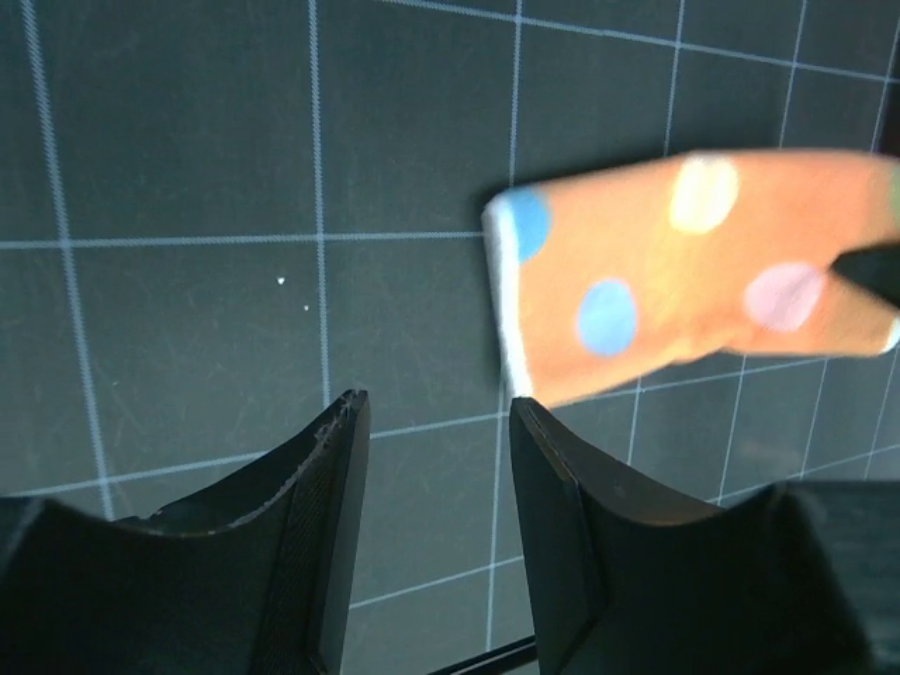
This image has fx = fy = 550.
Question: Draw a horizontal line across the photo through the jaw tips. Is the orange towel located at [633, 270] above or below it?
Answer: above

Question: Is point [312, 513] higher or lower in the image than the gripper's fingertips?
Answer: lower

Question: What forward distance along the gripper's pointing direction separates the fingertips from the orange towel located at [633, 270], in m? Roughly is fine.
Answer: 0.15

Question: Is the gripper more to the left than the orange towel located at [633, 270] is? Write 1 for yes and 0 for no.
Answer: 1

